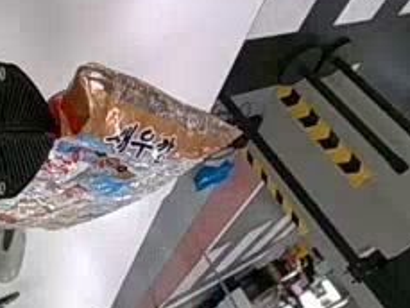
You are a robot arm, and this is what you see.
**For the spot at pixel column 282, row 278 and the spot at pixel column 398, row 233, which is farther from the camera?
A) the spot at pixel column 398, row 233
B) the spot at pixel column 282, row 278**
B) the spot at pixel column 282, row 278

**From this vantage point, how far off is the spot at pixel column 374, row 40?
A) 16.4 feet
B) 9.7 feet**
B) 9.7 feet

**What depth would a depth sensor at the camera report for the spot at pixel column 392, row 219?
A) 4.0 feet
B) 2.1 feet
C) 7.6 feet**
C) 7.6 feet

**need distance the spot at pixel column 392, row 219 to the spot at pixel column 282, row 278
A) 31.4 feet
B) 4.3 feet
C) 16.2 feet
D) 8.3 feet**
A) 31.4 feet

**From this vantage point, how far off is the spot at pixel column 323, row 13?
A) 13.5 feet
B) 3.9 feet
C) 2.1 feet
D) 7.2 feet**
D) 7.2 feet

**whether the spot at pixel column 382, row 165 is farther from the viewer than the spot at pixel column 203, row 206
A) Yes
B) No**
B) No

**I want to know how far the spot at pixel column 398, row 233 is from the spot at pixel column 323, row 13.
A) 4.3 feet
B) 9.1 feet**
A) 4.3 feet

